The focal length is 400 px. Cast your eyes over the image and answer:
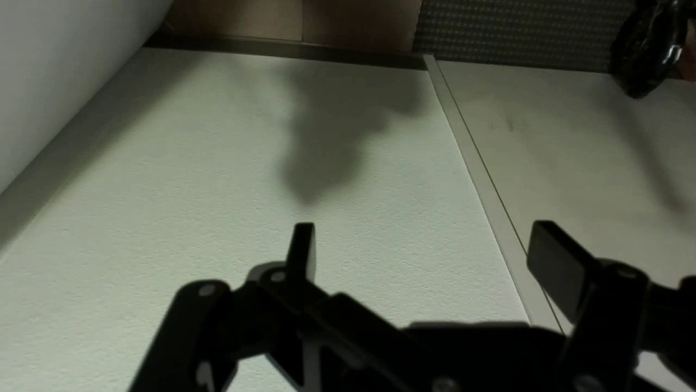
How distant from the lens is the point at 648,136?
40.52 inches

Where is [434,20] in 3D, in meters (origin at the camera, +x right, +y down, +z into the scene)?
(0.240, -0.505, 1.141)

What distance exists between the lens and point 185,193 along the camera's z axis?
64.7 cm

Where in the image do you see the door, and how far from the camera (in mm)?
[71, 66], 695 mm

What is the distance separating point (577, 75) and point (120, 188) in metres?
1.301

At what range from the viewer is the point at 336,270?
0.585 meters

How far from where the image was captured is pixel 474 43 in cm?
119.6

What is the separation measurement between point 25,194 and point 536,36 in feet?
4.239

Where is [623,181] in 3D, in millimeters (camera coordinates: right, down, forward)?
(597, -35, 872)

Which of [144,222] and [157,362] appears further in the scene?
[144,222]

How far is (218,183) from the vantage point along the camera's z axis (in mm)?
675

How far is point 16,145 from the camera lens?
59.7 centimetres

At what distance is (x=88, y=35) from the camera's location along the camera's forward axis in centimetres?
72.0

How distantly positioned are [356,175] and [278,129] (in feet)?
0.639

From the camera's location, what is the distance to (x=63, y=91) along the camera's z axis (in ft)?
2.247

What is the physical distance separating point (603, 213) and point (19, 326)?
3.091ft

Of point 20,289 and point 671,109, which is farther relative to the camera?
point 671,109

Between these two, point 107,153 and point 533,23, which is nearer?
point 107,153
